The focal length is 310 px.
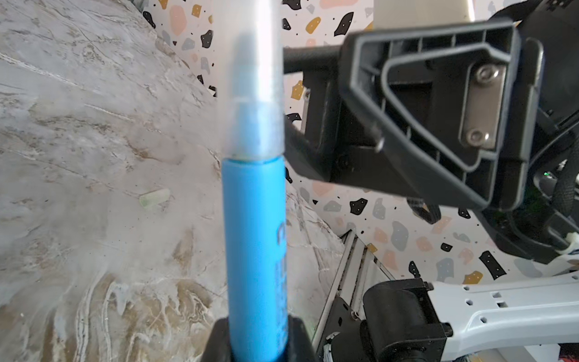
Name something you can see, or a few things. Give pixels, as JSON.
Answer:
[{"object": "translucent pen cap", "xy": [251, 65]}]

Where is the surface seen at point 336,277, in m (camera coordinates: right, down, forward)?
(0.078, 0.155, 0.555)

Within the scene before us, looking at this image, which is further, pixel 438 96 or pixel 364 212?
pixel 364 212

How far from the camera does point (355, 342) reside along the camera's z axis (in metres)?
0.394

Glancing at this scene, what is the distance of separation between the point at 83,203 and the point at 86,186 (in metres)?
0.023

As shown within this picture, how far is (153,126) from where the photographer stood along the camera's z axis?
463 mm

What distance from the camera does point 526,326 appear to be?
34.6 centimetres

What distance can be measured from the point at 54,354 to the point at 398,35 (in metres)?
0.302

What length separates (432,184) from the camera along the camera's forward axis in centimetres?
11.7

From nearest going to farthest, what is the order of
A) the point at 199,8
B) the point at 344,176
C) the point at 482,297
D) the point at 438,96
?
the point at 438,96
the point at 344,176
the point at 482,297
the point at 199,8

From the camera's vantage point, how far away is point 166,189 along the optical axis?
40.6 cm

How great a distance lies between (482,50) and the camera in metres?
0.115

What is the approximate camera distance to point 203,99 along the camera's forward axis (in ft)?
2.031

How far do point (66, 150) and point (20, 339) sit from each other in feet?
0.629

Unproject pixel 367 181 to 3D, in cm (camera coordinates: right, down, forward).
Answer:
(3.7, 0.0, 15.6)

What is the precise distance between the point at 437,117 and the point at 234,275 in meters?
0.101

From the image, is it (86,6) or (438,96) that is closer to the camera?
(438,96)

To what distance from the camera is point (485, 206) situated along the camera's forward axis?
126 millimetres
